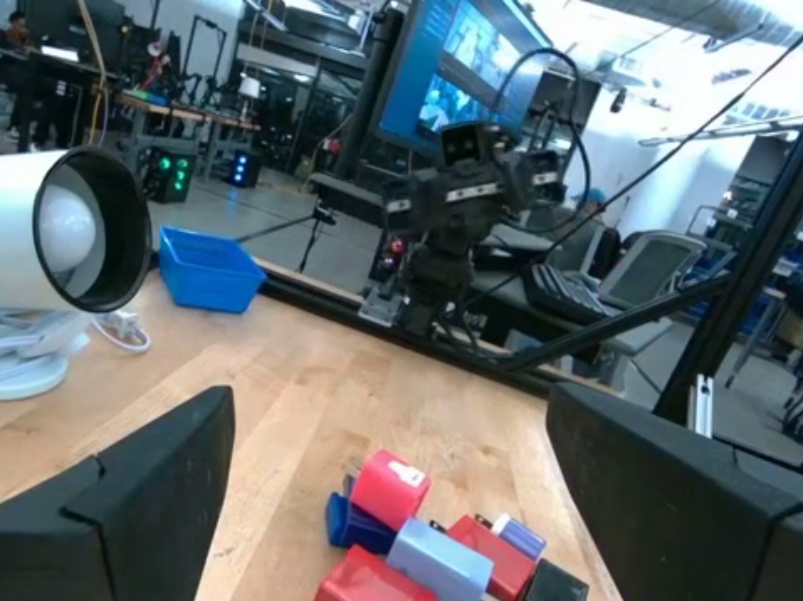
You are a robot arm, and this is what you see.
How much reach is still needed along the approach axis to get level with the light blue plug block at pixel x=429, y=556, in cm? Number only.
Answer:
14.2
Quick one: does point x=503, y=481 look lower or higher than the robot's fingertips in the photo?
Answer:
lower
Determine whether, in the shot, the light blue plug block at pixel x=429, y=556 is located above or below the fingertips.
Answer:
below
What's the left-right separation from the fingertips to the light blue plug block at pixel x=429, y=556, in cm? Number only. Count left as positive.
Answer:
-4.0
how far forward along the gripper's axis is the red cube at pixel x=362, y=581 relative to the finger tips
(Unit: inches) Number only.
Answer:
5.0
